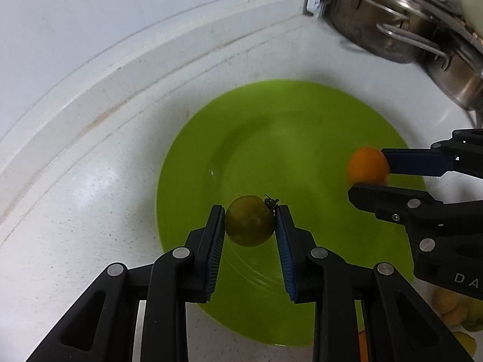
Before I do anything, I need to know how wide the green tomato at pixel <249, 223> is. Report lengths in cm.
I'd estimate 2.6 cm.

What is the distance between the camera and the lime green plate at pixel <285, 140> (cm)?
18.7 cm, roughly.

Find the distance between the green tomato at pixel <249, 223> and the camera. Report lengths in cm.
10.7 cm.

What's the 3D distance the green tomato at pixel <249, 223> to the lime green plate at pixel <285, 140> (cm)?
My estimate is 9.7 cm.

